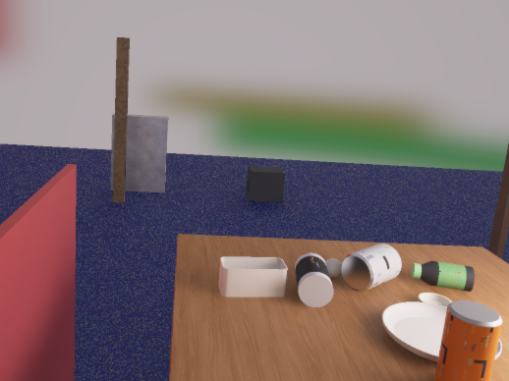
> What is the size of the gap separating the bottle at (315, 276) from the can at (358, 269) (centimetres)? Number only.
3.1
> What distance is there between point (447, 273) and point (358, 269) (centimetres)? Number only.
19.0
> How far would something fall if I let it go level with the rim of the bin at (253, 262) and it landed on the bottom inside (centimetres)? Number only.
5.3
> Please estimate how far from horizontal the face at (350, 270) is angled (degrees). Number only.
90
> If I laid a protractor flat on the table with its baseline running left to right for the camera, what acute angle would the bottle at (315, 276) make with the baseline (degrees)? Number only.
89
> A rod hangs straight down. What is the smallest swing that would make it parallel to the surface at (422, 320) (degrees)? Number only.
88
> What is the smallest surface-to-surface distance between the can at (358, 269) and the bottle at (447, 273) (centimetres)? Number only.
2.9
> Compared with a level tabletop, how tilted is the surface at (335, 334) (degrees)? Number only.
0
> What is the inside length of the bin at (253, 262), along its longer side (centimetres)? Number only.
11.8
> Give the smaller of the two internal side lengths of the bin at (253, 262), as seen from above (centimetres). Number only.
5.3
